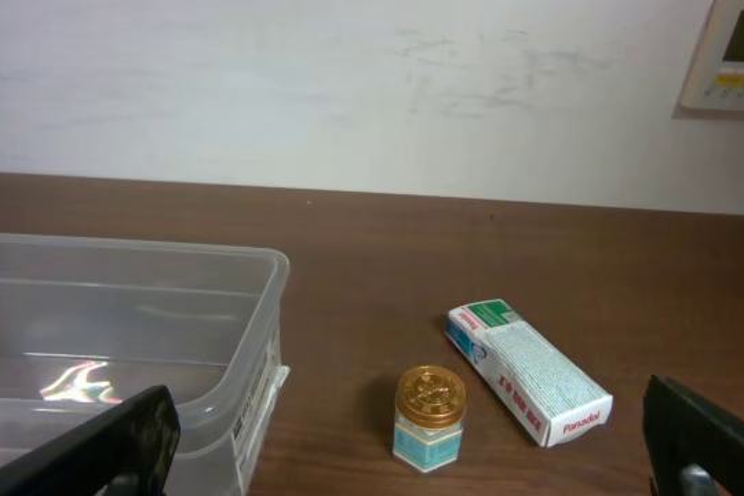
left/right shift for the gold-lidded Tiger Balm jar:
Right: 2.1 cm
